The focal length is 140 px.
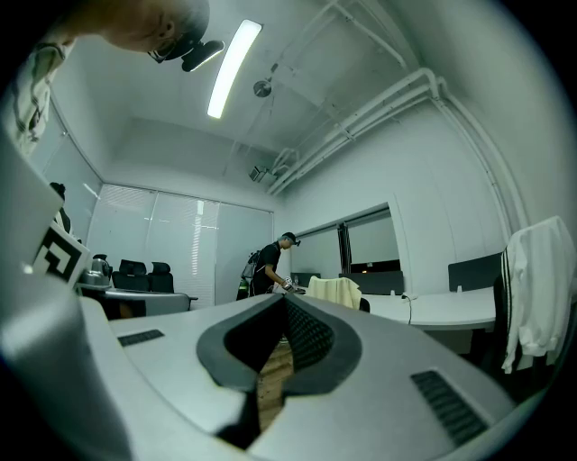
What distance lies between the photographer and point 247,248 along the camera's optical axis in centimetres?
257.3

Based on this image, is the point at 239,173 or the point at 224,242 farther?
the point at 239,173

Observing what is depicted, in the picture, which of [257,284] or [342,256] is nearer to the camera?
[257,284]

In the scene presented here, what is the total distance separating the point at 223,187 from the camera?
2.527 metres

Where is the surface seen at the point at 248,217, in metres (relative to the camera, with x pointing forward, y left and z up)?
(2.715, 0.808, 0.191)

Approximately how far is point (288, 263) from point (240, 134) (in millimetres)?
2919

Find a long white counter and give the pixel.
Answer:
(450, 309)

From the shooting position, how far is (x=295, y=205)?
2.876 meters

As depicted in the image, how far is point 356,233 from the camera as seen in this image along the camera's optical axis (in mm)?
1826

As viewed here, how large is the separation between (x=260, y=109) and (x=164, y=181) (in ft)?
7.034

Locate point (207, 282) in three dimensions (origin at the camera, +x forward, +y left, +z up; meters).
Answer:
(2.004, 1.346, -0.935)

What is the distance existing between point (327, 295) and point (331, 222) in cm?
143.1

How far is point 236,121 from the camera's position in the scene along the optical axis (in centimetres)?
210.2

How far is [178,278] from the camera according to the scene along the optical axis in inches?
69.22

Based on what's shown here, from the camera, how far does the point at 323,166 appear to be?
230.9 centimetres

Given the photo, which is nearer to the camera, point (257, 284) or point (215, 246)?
point (257, 284)

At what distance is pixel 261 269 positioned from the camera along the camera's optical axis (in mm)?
1679

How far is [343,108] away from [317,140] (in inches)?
29.83
